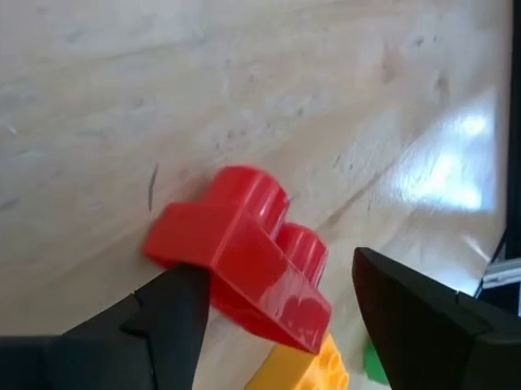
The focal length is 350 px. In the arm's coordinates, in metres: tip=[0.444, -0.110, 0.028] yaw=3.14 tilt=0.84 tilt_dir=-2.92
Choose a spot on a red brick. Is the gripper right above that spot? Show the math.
Red brick: at (239, 255)
Spot straight below the gripper: (279, 259)
Offset right in the image ≈ -0.020 m
Offset up in the image ≈ 0.007 m
Image right, in the arm's axes = (cos(yaw), sin(yaw)) = (cos(3.14), sin(3.14)) = (-1.000, 0.002)
Image up, in the arm's axes = (-sin(yaw), cos(yaw)) = (-0.002, -1.000)
Move = offset right * image right + offset up * image up = -0.020 * (-1.000, 0.002) + 0.007 * (-0.002, -1.000) = (0.020, -0.007) m
New position = tip + move = (0.444, -0.110) + (0.020, -0.007) = (0.464, -0.117) m
Length of the move = sqrt(0.020^2 + (-0.007)^2) = 0.021 m
Lined up (within 0.02 m)? 0.021 >= 0.02, so no
